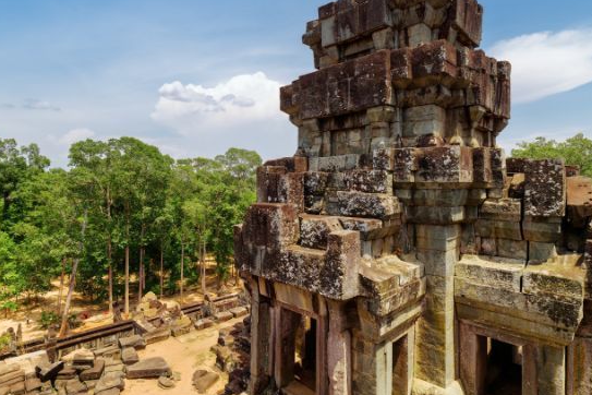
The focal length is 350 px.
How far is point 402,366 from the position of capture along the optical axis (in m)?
5.77

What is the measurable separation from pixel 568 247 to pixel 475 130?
7.55 ft

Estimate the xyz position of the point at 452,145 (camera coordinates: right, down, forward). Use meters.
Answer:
(2.23, -0.76, 5.15)

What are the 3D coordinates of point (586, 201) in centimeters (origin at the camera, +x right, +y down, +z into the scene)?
(374, 3, 484)

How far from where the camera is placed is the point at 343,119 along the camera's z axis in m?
6.21

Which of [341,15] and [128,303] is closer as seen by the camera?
[341,15]

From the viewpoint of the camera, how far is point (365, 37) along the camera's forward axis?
6.08 meters

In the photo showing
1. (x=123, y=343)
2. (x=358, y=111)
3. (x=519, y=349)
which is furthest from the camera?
(x=123, y=343)

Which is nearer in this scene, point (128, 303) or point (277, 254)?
point (277, 254)

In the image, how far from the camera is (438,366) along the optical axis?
5.66 m

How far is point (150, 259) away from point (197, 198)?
566 centimetres

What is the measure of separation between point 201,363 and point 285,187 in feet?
29.7

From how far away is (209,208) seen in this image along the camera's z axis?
20.7 metres

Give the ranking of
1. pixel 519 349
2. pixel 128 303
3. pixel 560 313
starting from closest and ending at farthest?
pixel 560 313, pixel 519 349, pixel 128 303

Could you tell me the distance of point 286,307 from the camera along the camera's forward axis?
566 centimetres

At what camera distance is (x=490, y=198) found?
18.0 ft

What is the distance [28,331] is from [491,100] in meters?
22.3

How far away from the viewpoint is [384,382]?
17.2ft

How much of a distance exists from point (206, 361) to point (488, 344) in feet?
28.9

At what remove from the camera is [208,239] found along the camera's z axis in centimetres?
2290

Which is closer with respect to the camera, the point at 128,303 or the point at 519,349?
the point at 519,349

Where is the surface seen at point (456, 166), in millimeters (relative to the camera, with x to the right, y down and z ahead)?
(2194, -445, 4977)

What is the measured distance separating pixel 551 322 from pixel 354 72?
4.46 metres
